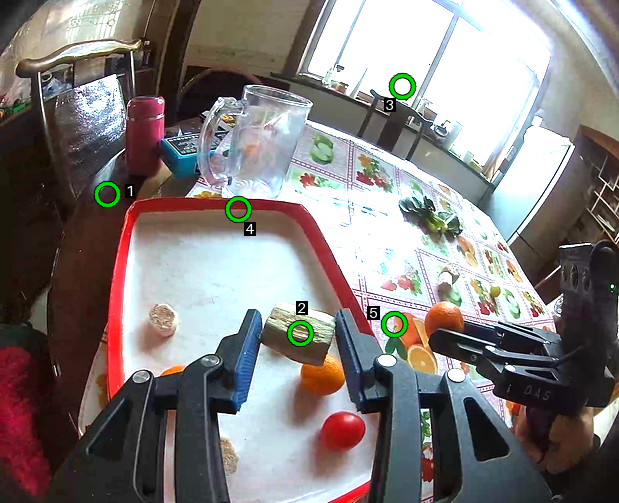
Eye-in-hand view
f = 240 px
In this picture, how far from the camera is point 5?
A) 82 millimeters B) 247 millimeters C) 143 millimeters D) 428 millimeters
B

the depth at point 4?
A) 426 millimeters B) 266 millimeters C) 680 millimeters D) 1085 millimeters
B

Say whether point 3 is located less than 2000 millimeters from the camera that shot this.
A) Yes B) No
A

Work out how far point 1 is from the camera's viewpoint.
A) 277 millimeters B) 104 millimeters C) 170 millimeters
A

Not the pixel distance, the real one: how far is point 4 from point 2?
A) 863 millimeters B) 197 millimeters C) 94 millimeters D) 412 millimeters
B

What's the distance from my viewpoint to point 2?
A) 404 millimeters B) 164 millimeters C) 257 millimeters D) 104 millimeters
D

